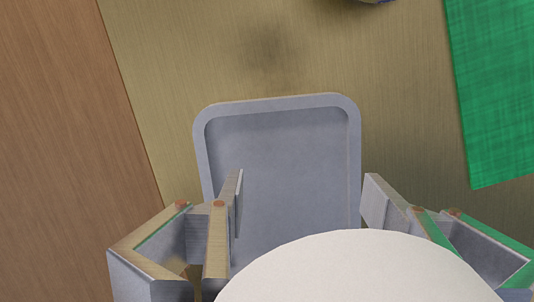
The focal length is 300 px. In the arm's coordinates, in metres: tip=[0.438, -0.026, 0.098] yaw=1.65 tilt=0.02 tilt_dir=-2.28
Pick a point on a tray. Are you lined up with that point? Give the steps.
Tray: pixel (283, 167)
Where the gripper would land: (295, 159)
Gap right in the picture ≈ -0.007 m
Gap up in the picture ≈ -0.005 m
Picture right, in the arm's axes = (cos(yaw), sin(yaw)) = (cos(1.65), sin(1.65)) = (-0.079, 0.997)
Picture up, in the arm's axes = (-sin(yaw), cos(yaw)) = (-0.997, -0.079)
Move = gap right * picture right + gap up * picture up = -0.007 * (-0.079, 0.997) + (-0.005) * (-0.997, -0.079) = (0.006, -0.007) m
New position = tip + move = (0.438, -0.026) + (0.006, -0.007) = (0.444, -0.033) m
Length of the move = sqrt(0.006^2 + (-0.007)^2) = 0.009 m
Lined up (within 0.02 m)? 0.009 < 0.02, so yes
